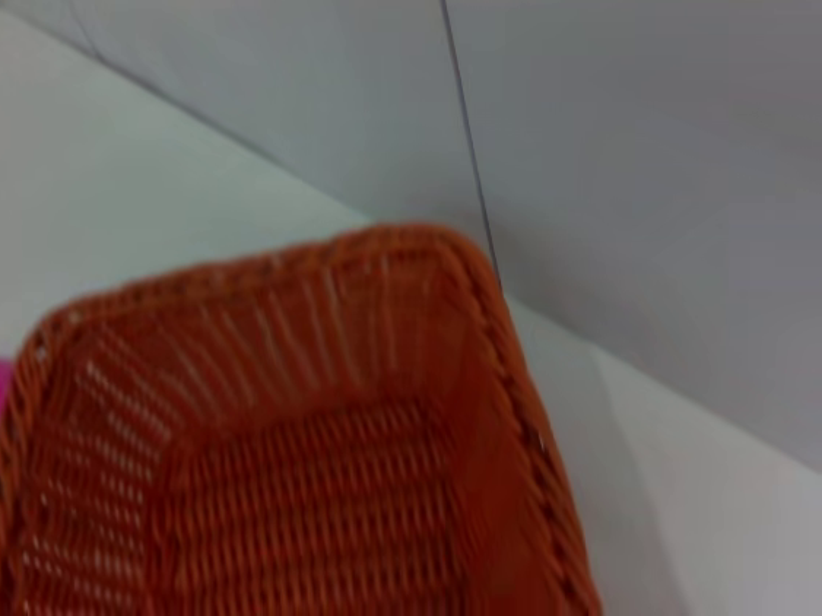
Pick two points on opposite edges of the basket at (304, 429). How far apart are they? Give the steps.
Actual size ≈ 20.9 cm
Edge pixels: (2, 419), (547, 421)
Apparent size = sqrt((547 - 2)^2 + (421 - 419)^2) = 545 px
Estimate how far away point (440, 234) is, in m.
0.355
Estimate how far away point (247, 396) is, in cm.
41.7
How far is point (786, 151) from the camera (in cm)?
25.6
